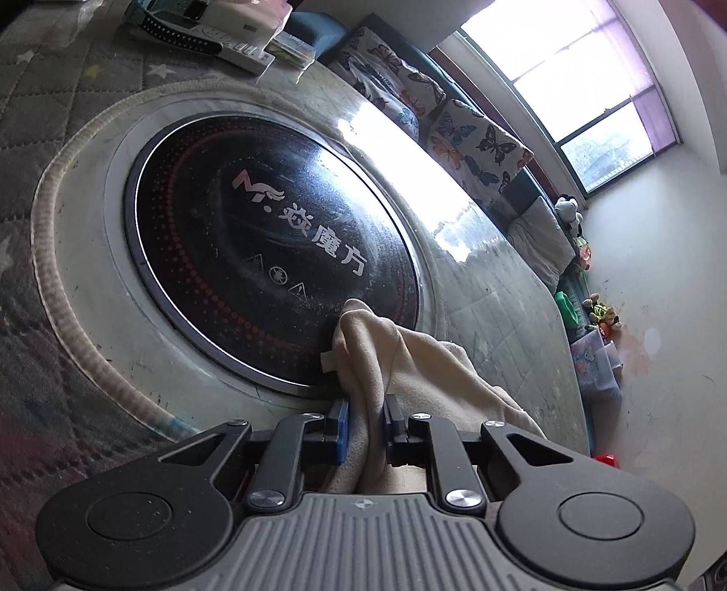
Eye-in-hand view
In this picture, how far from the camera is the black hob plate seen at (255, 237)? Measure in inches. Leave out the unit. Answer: 7.7
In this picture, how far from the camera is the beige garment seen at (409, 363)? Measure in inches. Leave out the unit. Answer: 7.4
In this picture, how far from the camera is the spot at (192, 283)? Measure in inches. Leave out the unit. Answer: 6.1
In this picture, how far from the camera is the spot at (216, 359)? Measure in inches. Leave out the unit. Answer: 5.8
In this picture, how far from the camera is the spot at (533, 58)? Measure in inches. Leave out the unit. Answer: 72.9
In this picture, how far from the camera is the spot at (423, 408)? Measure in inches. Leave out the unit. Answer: 7.1
